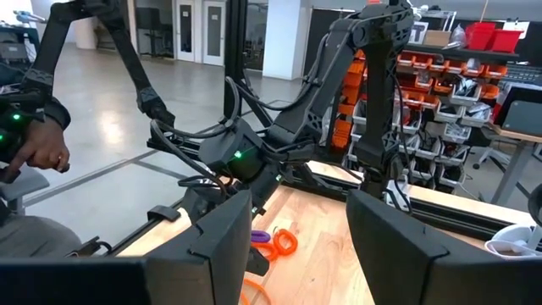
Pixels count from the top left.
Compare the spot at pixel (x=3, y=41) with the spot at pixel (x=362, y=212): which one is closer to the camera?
The spot at pixel (x=362, y=212) is the nearer one.
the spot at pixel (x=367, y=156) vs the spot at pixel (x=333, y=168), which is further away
The spot at pixel (x=333, y=168), it's more distant.
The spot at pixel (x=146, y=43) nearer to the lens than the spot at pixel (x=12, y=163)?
No.
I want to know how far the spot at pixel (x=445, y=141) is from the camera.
Approximately 1975 mm.
